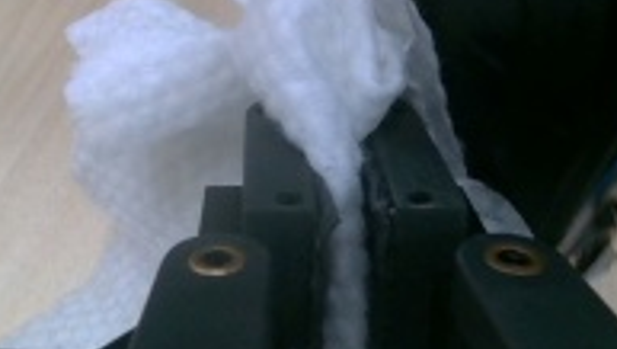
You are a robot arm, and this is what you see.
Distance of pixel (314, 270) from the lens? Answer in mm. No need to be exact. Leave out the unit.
81
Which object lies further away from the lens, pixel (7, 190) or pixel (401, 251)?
pixel (7, 190)
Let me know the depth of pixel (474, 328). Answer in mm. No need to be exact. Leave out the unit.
67
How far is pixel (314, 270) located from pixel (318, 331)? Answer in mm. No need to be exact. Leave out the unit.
9
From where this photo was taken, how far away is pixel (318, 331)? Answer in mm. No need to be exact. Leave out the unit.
86
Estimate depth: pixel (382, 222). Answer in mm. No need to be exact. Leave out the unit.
79
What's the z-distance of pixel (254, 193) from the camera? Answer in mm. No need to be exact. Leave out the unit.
82
